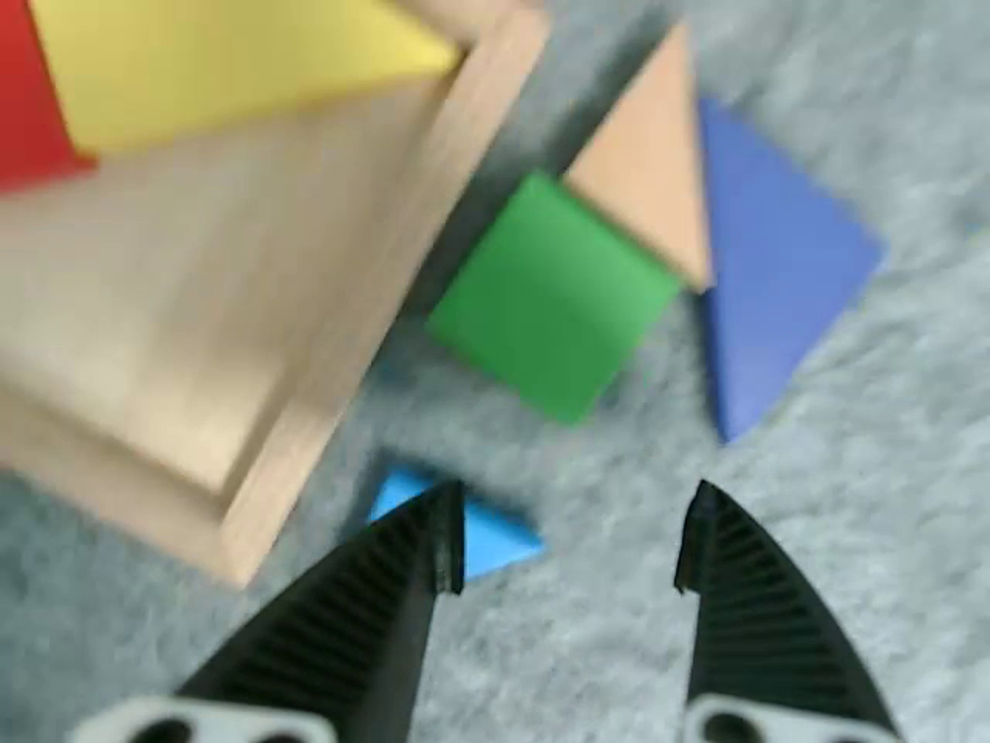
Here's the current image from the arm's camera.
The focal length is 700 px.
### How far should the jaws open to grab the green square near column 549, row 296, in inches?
The estimated width of the green square near column 549, row 296 is 1.4 inches.

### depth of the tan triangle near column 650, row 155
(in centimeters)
The distance between the lens and the tan triangle near column 650, row 155 is 12.9 centimeters.

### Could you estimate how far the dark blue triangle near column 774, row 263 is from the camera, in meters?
The range from the camera to the dark blue triangle near column 774, row 263 is 0.132 meters.

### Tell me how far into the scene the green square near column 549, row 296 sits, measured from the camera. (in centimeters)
The camera sees the green square near column 549, row 296 at a depth of 13.3 centimeters.

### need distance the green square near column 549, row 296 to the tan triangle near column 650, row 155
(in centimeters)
distance from the green square near column 549, row 296 to the tan triangle near column 650, row 155 is roughly 3.2 centimeters

